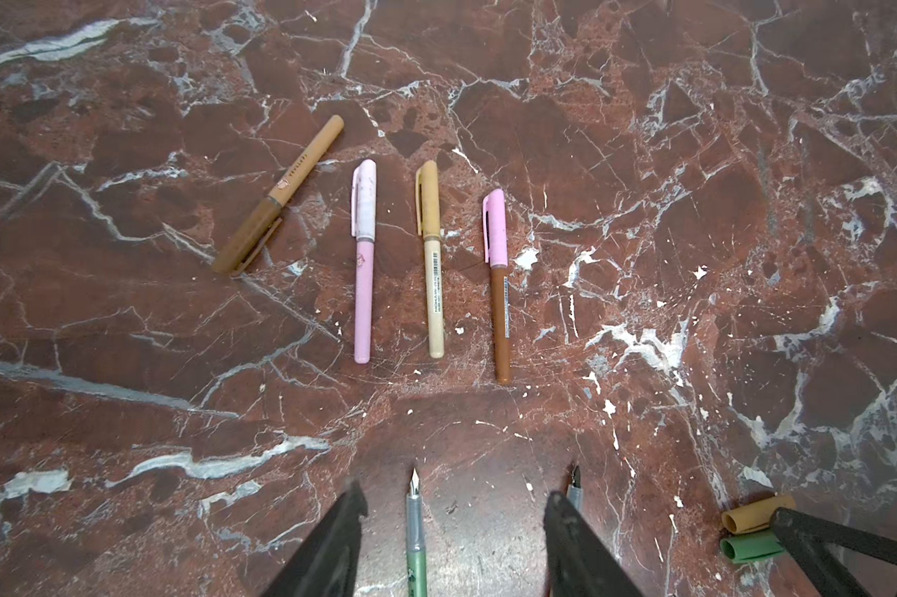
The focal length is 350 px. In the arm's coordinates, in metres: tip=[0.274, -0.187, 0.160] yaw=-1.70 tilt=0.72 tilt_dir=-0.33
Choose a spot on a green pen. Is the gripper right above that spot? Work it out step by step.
Green pen: pixel (414, 504)
Where the gripper would land: (409, 446)
Gap right in the picture ≈ 0.003 m
Gap up in the picture ≈ -0.032 m
Picture right, in the arm's axes = (cos(yaw), sin(yaw)) = (cos(-1.70), sin(-1.70)) = (-0.129, -0.992)
Picture up, in the arm's axes = (-sin(yaw), cos(yaw)) = (0.992, -0.129)
Move = gap right × picture right + gap up × picture up = 0.003 × (-0.129, -0.992) + (-0.032) × (0.992, -0.129) = (-0.032, 0.001) m
New position = tip + move = (0.274, -0.187) + (-0.032, 0.001) = (0.242, -0.186) m
Distance to move = √((-0.032)² + 0.001²) = 0.032 m
Lined up (within 0.02 m)? 0.032 ≥ 0.02, so no
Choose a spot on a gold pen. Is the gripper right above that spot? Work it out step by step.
Gold pen: pixel (428, 194)
Where the gripper would land: (409, 446)
Gap right in the picture ≈ 0.008 m
Gap up in the picture ≈ 0.169 m
Picture right, in the arm's axes = (cos(yaw), sin(yaw)) = (cos(-1.70), sin(-1.70)) = (-0.129, -0.992)
Picture up, in the arm's axes = (-sin(yaw), cos(yaw)) = (0.992, -0.129)
Move = gap right × picture right + gap up × picture up = 0.008 × (-0.129, -0.992) + 0.169 × (0.992, -0.129) = (0.167, -0.030) m
New position = tip + move = (0.274, -0.187) + (0.167, -0.030) = (0.441, -0.217) m
Distance to move = √(0.167² + (-0.030)²) = 0.170 m
Lined up (within 0.02 m)? 0.170 ≥ 0.02, so no
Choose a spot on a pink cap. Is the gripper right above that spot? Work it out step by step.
Pink cap: pixel (494, 205)
Where the gripper would land: (409, 446)
Gap right in the picture ≈ 0.059 m
Gap up in the picture ≈ 0.166 m
Picture right, in the arm's axes = (cos(yaw), sin(yaw)) = (cos(-1.70), sin(-1.70)) = (-0.129, -0.992)
Picture up, in the arm's axes = (-sin(yaw), cos(yaw)) = (0.992, -0.129)
Move = gap right × picture right + gap up × picture up = 0.059 × (-0.129, -0.992) + 0.166 × (0.992, -0.129) = (0.157, -0.080) m
New position = tip + move = (0.274, -0.187) + (0.157, -0.080) = (0.431, -0.267) m
Distance to move = √(0.157² + (-0.080)²) = 0.176 m
Lined up (within 0.02 m)? 0.176 ≥ 0.02, so no
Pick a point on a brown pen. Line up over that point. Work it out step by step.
Brown pen: pixel (246, 242)
Where the gripper would land: (409, 446)
Gap right in the picture ≈ -0.114 m
Gap up in the picture ≈ 0.126 m
Picture right, in the arm's axes = (cos(yaw), sin(yaw)) = (cos(-1.70), sin(-1.70)) = (-0.129, -0.992)
Picture up, in the arm's axes = (-sin(yaw), cos(yaw)) = (0.992, -0.129)
Move = gap right × picture right + gap up × picture up = -0.114 × (-0.129, -0.992) + 0.126 × (0.992, -0.129) = (0.140, 0.097) m
New position = tip + move = (0.274, -0.187) + (0.140, 0.097) = (0.414, -0.090) m
Distance to move = √(0.140² + 0.097²) = 0.170 m
Already lined up (within 0.02 m)? 0.170 ≥ 0.02, so no
